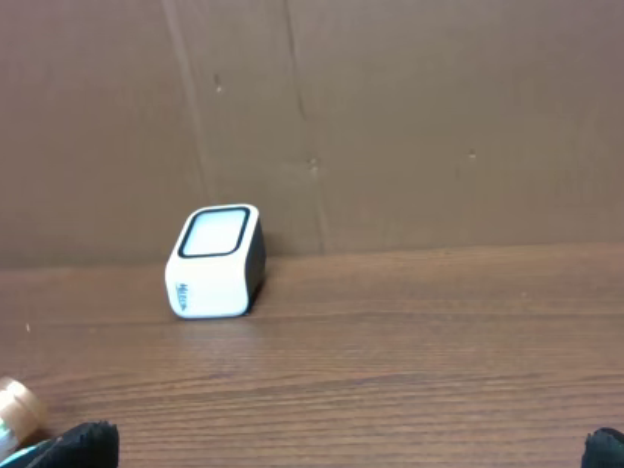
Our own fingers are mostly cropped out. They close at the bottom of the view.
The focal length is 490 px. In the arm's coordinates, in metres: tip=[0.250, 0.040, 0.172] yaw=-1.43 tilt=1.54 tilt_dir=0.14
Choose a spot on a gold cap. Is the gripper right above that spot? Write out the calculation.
Gold cap: at (9, 399)
Where the gripper would land: below the picture
Error right in the picture ≈ -0.266 m
Error up in the picture ≈ 0.203 m
Picture right, in the arm's axes = (cos(yaw), sin(yaw)) = (cos(-1.43), sin(-1.43)) = (0.140, -0.990)
Picture up, in the arm's axes = (-sin(yaw), cos(yaw)) = (0.990, 0.140)
Move = error right · picture right + error up · picture up = -0.266 · (0.140, -0.990) + 0.203 · (0.990, 0.140) = (0.164, 0.292) m
Goal = tip + move = (0.250, 0.040) + (0.164, 0.292) = (0.414, 0.332) m
Distance to move = √(0.164² + 0.292²) = 0.335 m
Lined up (within 0.02 m)? 0.335 ≥ 0.02, so no
